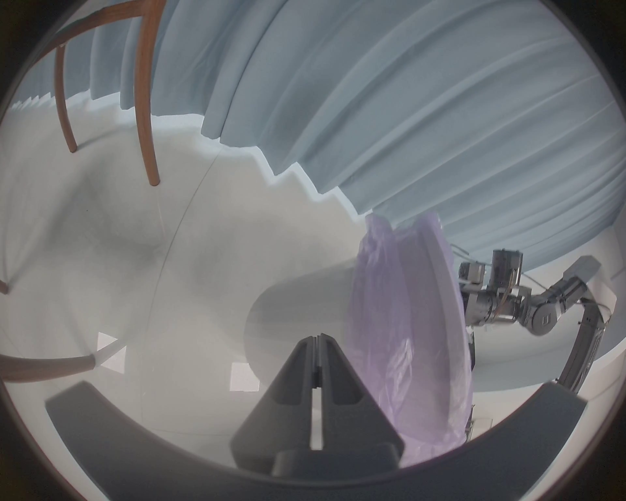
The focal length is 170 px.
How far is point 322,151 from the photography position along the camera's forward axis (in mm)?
522

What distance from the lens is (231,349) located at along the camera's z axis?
0.309 meters

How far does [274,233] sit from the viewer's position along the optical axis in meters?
0.473

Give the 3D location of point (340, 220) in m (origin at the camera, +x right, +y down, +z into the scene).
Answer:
(0.114, -0.125, 0.683)

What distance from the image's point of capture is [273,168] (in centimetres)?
49.9

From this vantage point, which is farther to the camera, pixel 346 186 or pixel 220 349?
pixel 346 186

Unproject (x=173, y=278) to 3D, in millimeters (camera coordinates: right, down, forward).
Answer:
(-289, 58, 286)

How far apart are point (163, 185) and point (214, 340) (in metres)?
0.384

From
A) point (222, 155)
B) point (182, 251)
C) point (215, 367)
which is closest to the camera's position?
point (215, 367)

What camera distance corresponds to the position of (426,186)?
57.8 centimetres

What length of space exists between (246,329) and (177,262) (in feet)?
0.692

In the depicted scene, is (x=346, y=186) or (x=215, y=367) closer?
(x=215, y=367)

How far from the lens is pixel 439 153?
41.1 cm

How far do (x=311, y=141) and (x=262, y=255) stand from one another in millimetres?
401

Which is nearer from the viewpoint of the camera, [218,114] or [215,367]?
[215,367]

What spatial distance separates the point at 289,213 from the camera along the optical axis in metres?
0.531

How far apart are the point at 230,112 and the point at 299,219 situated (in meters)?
0.379

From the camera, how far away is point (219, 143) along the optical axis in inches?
17.67

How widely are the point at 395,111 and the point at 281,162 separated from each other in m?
0.355

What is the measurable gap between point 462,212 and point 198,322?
3.468ft

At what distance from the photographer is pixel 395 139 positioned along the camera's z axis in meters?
0.473

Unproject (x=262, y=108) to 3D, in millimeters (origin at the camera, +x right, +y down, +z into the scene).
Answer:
(-138, -387, 364)

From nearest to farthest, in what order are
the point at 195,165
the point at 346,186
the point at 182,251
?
1. the point at 182,251
2. the point at 195,165
3. the point at 346,186
